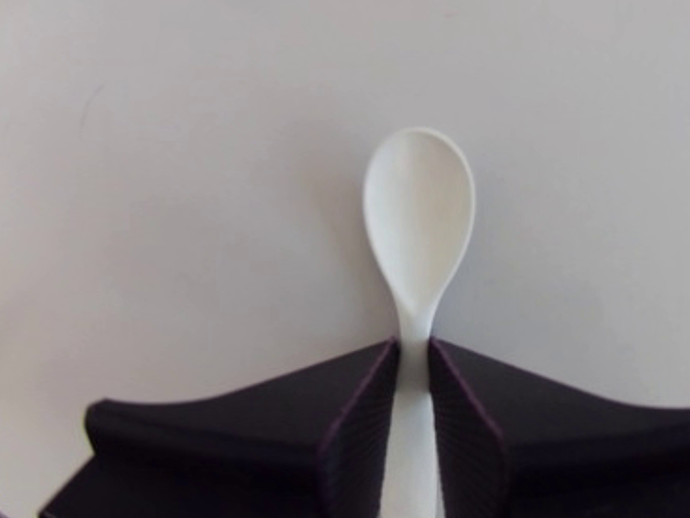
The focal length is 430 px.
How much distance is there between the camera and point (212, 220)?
0.392 ft

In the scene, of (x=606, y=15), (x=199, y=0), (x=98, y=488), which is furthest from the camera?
(x=199, y=0)

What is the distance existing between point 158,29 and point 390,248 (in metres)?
0.10

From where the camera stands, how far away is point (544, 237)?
10.1 centimetres

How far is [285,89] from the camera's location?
4.33 inches

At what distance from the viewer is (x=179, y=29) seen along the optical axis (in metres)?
0.12

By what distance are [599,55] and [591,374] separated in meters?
0.09

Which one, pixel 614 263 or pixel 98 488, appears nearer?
pixel 98 488

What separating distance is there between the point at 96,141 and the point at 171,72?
0.04 meters

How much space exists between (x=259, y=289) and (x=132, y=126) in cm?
6.9

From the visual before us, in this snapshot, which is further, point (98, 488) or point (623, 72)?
point (623, 72)

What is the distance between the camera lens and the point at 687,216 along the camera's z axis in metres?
0.09

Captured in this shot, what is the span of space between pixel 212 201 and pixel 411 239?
0.191 ft

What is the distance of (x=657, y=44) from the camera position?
8.5 cm

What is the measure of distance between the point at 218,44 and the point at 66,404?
0.16 meters

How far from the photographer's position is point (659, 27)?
0.08 metres

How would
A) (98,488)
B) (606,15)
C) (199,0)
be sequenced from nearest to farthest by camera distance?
1. (98,488)
2. (606,15)
3. (199,0)

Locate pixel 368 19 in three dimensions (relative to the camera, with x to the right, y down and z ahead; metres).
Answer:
(0.004, -0.065, 0.102)

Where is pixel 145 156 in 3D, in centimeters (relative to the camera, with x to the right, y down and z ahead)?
(-6.5, -3.1, 12.2)

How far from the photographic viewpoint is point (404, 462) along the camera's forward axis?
115 mm

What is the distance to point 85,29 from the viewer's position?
4.87 inches

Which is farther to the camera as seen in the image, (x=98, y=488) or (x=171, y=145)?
(x=171, y=145)

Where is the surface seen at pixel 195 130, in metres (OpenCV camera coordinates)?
(-0.045, -0.037, 0.117)
